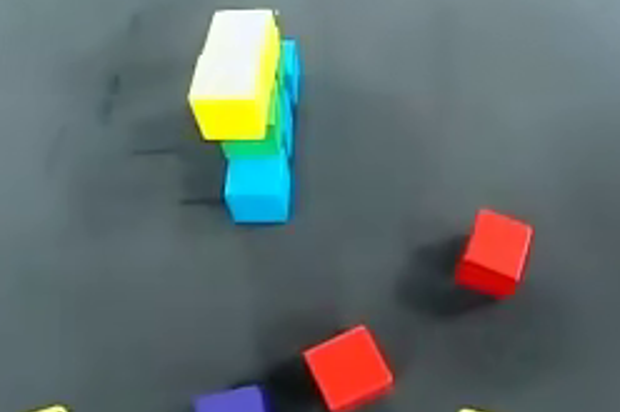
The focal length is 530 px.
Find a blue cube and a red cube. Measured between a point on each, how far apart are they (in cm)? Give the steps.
Blue cube: pixel (253, 178), depth ≈ 27.3 cm
Red cube: pixel (348, 365), depth ≈ 22.5 cm
Difference in the image plane ≈ 9.6 cm
Depth difference = 27.3 - 22.5 = 4.8 cm
Total distance = √(difference in the image plane² + depth difference²) = √(9.6² + 4.8²) = 10.7 cm
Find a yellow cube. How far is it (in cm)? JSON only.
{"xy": [238, 66], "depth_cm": 23.4}
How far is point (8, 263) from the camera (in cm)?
31.1
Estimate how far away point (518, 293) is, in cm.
25.4
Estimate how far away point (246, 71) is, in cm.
23.1
